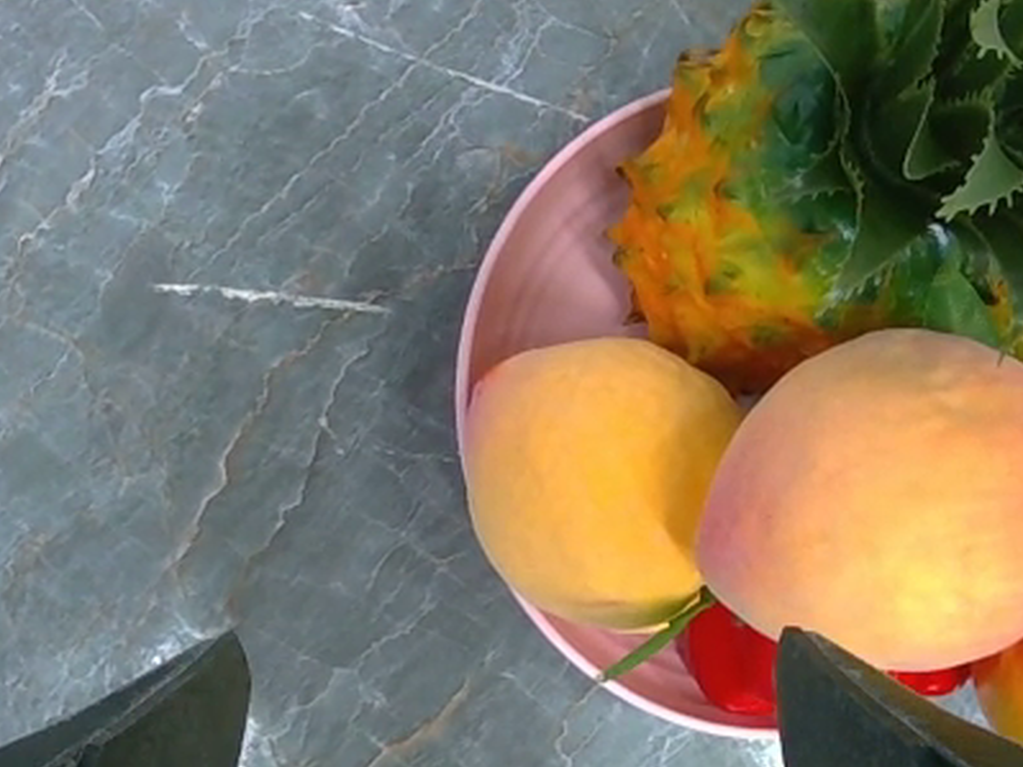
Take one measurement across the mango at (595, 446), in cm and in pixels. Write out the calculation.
True size ≈ 7.1 cm
Endpoints: (556, 614), (621, 339)
Apparent size = √((621 − 556)² + (614 − 339)²) = 283 px
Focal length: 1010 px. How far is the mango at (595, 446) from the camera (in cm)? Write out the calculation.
Distance from the camera = focal length × true size / apparent size = 1010 × 7.1 / 283 = 25.3 cm
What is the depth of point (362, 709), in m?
0.30
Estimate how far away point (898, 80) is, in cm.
18.9
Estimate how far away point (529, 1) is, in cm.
31.3
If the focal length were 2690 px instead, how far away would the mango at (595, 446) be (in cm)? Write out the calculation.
Distance from the camera = focal length × true size / apparent size = 2690 × 7.1 / 283 = 67.5 cm
